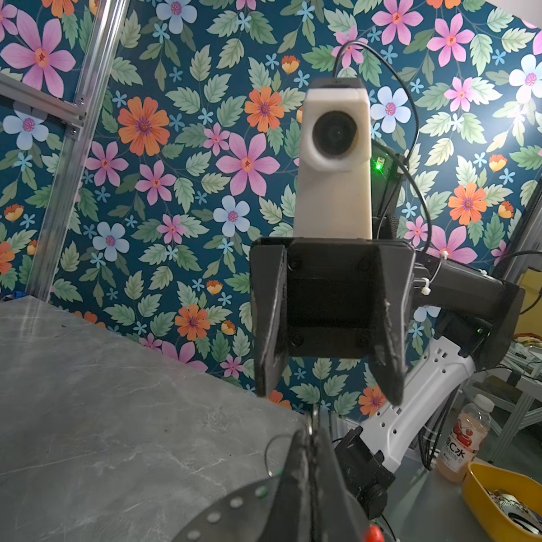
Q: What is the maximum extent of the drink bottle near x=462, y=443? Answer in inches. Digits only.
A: 7.8
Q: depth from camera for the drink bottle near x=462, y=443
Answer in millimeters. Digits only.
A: 691
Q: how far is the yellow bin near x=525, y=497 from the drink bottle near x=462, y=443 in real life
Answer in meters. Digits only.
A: 0.218
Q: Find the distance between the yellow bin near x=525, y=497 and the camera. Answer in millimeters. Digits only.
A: 722
